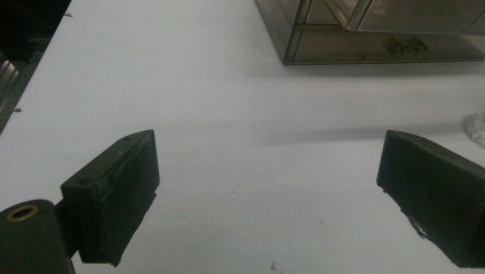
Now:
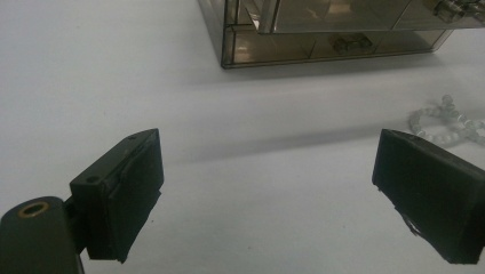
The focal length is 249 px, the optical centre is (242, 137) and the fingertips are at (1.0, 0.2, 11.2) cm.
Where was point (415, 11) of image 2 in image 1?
out of view
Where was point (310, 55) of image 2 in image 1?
[365, 57]
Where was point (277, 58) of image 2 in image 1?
[333, 58]
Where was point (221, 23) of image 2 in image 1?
[290, 21]
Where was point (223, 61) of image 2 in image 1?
[286, 57]
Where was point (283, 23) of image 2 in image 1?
[365, 22]
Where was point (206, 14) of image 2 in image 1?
[265, 14]
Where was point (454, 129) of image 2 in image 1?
out of view
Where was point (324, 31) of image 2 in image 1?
[398, 32]
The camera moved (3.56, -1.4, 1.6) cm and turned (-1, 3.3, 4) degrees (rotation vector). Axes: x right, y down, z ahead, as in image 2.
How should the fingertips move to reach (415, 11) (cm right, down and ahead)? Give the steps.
Match in image 1: out of view, so can't triangulate
Depth by eye ≈ 13.1 cm
Right of the camera = (x − centre x) × depth ÷ focal length = (415 − 242) × 13.1 ÷ 249 = 9.1 cm
Down from the camera = (y − centre y) × depth ÷ focal length = (11 − 137) × 13.1 ÷ 249 = -6.6 cm
From the fingertips = (right, down, depth) − fingertips = (9.1, -6.6, 13.1) − (1.0, 0.2, 11.2) = (8.1, -6.8, 1.9) cm
Would the fingertips close on that exact spot? no
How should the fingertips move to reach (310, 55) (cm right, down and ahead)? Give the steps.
Match in image 1: (365, 57)
Lens distortion: small
Corrected for the turn = (365, 57) rotated by (1, -3.3, -4) degrees = (342, 47)
Disparity in x = 342 − 310 = 32 px
Pixels from centre = 342 − 242 = 100 px
Depth = (focal length × move right − pixels from centre × move ahead) ÷ disparity = (249 × 3.56 − 100 × 1.6) ÷ 32 = (886.44 − 160) ÷ 32 = 726.44 ÷ 32 = 22.7 cm
Right of the camera = (x − centre x) × depth ÷ focal length = (310 − 242) × 22.7 ÷ 249 = 6.2 cm
Down from the camera = (y − centre y) × depth ÷ focal length = (55 − 137) × 22.7 ÷ 249 = -7.5 cm
From the fingertips = (right, down, depth) − fingertips = (6.2, -7.5, 22.7) − (1.0, 0.2, 11.2) = (5.2, -7.7, 11.5) cm
Would the fingertips close on that exact spot? no
